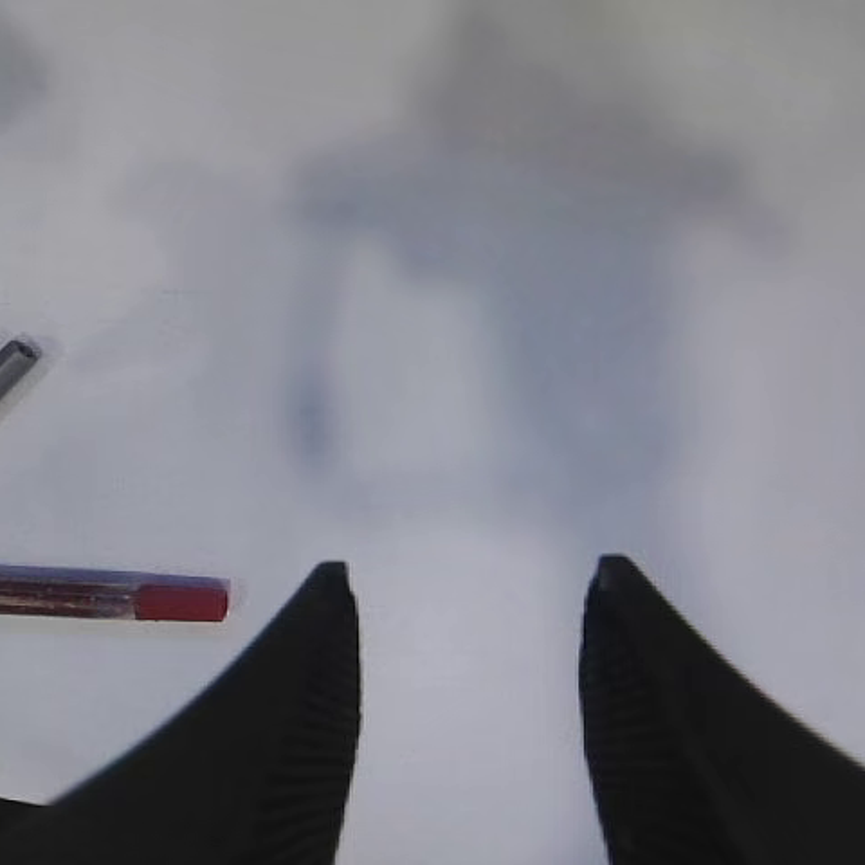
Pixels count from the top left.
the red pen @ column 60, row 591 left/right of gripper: left
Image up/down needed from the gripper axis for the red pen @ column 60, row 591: down
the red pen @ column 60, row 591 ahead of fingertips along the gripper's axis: 186 mm
